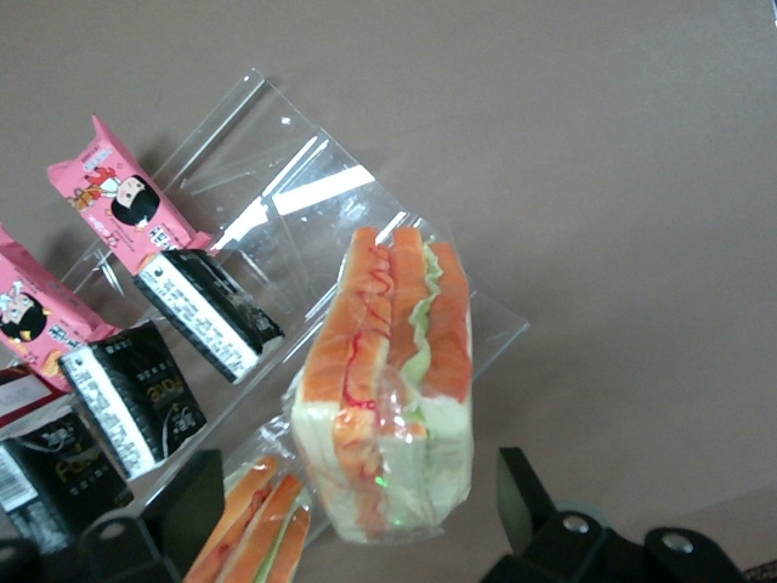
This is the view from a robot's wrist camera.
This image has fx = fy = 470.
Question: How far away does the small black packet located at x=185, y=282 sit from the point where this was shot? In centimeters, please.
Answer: 23.3

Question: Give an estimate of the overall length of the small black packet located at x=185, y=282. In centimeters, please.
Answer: 7.2

